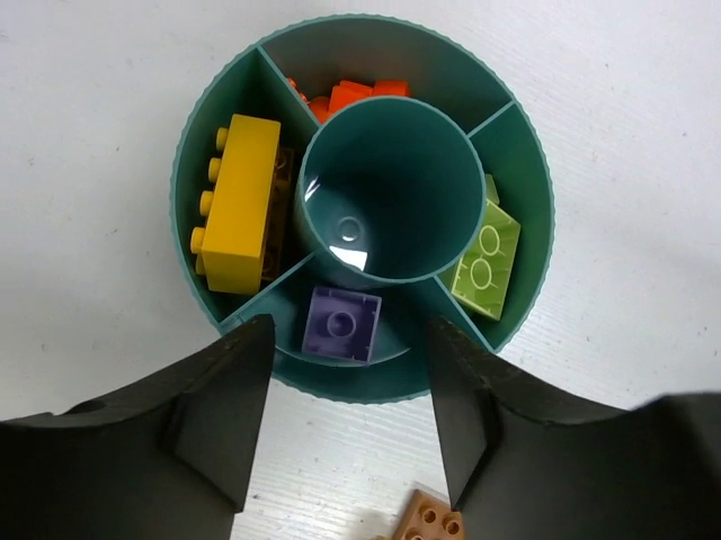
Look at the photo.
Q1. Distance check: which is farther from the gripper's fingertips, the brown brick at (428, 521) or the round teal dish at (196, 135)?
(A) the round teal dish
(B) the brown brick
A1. B

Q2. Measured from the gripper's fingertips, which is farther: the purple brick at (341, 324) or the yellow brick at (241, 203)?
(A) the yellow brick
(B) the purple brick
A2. A

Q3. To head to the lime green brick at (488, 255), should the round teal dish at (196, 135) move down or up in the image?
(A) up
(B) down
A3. B

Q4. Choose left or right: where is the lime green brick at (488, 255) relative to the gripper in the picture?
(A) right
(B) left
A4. A

